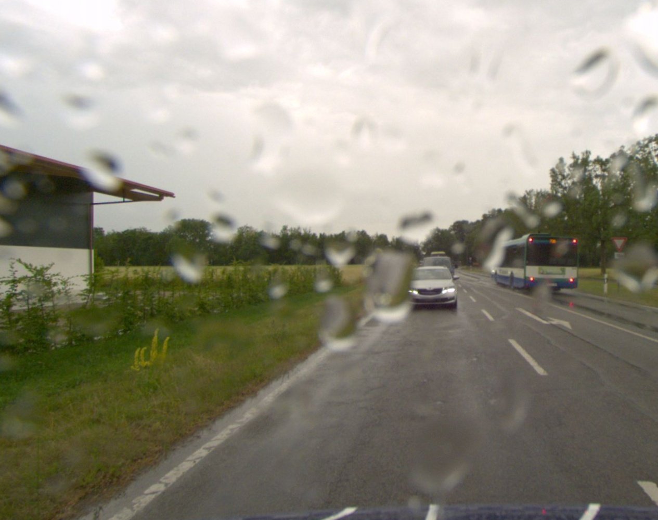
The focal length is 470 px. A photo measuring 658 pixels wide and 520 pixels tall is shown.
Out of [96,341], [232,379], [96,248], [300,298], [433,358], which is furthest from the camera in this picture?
[96,248]

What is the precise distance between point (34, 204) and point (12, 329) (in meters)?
25.7

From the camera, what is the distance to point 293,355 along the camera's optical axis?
8.43 m

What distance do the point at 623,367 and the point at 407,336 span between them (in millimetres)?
5095

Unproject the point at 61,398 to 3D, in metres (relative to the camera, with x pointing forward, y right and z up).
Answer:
(8.44, -3.93, -2.15)

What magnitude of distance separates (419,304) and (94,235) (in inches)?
1153

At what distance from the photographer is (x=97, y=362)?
10.6 metres

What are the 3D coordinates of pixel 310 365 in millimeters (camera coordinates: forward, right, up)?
(8198, -206, -1791)

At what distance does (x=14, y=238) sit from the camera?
31.6 metres

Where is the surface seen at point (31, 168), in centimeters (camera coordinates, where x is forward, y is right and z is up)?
(3036, -1541, 494)

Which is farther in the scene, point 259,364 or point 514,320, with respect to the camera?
point 514,320

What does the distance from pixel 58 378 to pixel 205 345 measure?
3723 millimetres

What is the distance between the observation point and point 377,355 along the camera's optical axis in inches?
339

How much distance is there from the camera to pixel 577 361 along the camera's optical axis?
691 cm

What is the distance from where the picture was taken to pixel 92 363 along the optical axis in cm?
1063

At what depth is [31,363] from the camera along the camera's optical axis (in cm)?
997

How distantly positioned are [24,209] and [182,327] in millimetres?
22403

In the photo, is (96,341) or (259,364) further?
(96,341)

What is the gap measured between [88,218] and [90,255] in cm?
260

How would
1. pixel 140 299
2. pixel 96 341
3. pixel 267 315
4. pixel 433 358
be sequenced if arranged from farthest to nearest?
pixel 267 315
pixel 140 299
pixel 96 341
pixel 433 358

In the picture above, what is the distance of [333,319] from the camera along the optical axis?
44.4 ft

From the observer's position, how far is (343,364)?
8092mm

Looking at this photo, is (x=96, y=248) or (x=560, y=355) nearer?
(x=560, y=355)
